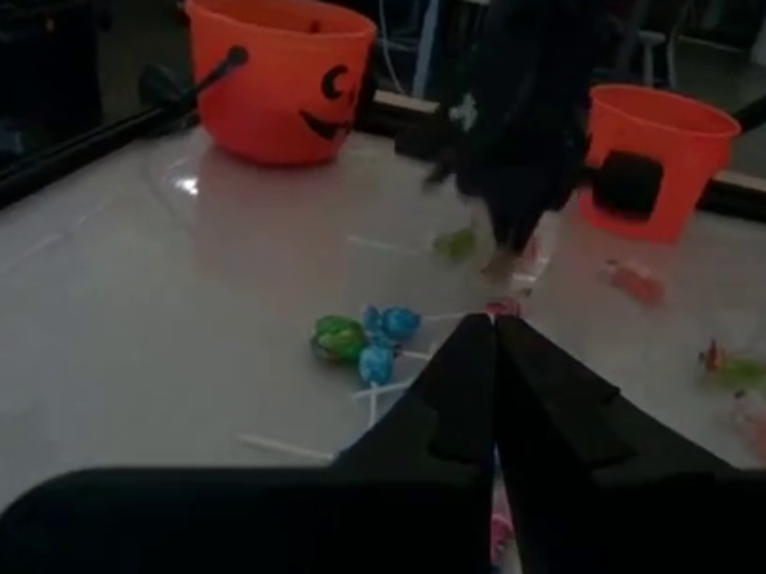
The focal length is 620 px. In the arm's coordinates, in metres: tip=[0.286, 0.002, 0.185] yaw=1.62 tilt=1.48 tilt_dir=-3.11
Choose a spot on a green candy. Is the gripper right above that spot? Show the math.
Green candy: pixel (340, 340)
Spot straight below the gripper: below the picture
Error right in the picture ≈ -0.042 m
Error up in the picture ≈ 0.212 m
Picture right, in the arm's axes = (cos(yaw), sin(yaw)) = (cos(1.62), sin(1.62)) = (-0.049, 0.999)
Picture up, in the arm's axes = (-sin(yaw), cos(yaw)) = (-0.999, -0.049)
Move = error right * picture right + error up * picture up = -0.042 * (-0.049, 0.999) + 0.212 * (-0.999, -0.049) = (-0.210, -0.052) m
New position = tip + move = (0.286, 0.002) + (-0.210, -0.052) = (0.076, -0.050) m
Length of the move = sqrt((-0.210)^2 + (-0.052)^2) = 0.216 m
Lined up (within 0.02 m)? 0.216 >= 0.02, so no
